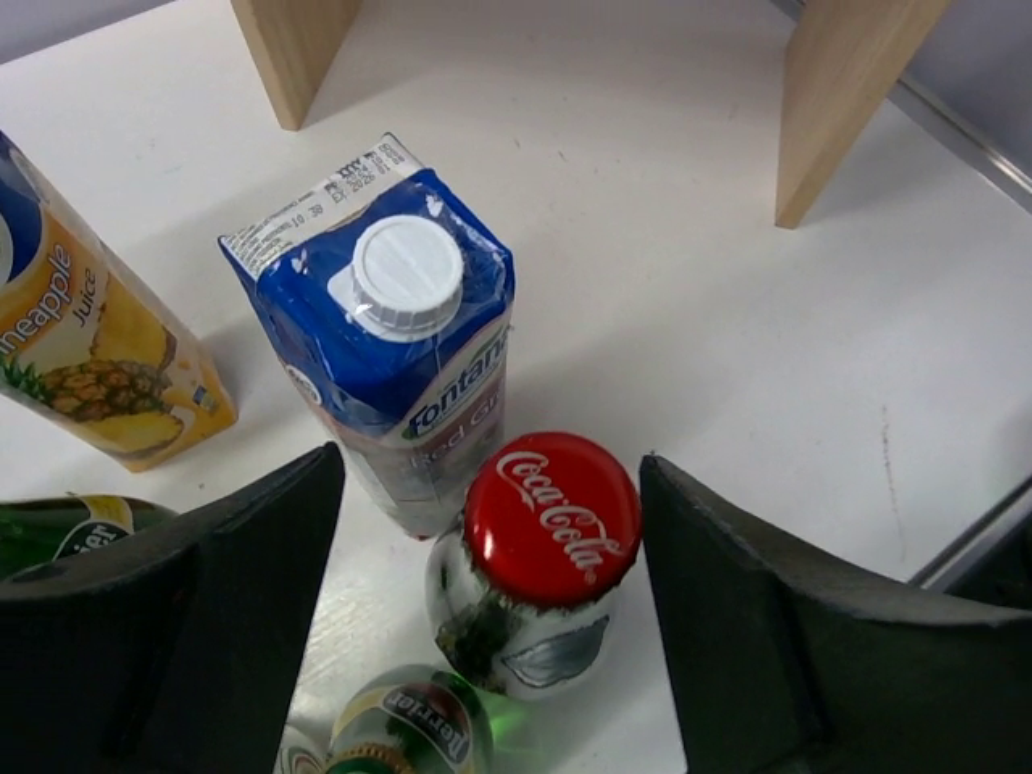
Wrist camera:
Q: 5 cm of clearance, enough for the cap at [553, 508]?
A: Yes
